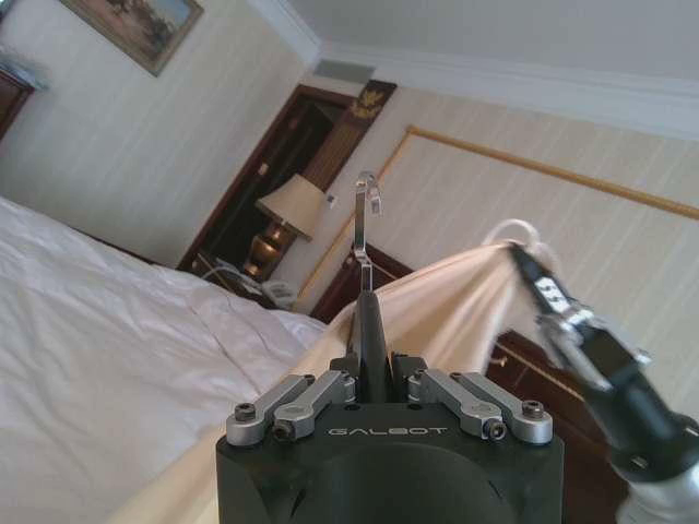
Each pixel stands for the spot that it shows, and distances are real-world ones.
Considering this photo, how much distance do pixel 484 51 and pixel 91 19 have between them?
2.533 meters

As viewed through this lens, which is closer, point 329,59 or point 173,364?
point 173,364

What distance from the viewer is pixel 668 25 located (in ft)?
5.675

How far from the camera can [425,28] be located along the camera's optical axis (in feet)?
8.864

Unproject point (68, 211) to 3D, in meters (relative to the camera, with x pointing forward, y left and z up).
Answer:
(3.180, 2.114, 0.421)

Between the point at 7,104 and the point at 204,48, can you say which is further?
the point at 204,48

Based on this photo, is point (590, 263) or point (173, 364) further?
point (590, 263)

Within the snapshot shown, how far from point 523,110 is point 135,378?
2.322m

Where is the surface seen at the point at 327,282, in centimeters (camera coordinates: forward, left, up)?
(273.4, 15.5, -9.3)

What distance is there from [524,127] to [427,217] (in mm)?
712

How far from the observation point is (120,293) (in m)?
1.269

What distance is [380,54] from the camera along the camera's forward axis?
3.251 metres

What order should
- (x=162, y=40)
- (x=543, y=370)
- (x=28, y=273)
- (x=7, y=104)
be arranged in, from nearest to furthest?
(x=28, y=273) < (x=543, y=370) < (x=7, y=104) < (x=162, y=40)

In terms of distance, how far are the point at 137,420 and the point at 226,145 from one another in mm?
3303

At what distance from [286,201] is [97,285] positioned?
1603 mm

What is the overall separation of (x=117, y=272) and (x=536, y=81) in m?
2.307

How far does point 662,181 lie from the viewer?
72.26 inches

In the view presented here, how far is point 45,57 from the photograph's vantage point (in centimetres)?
274.2

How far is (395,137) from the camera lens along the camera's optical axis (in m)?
2.877

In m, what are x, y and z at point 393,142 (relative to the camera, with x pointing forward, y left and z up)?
(2.873, -0.282, 0.837)

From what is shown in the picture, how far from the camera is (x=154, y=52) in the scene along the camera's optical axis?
3.089 m

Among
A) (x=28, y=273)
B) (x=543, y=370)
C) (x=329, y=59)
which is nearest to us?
(x=28, y=273)

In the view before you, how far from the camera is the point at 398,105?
2988 mm
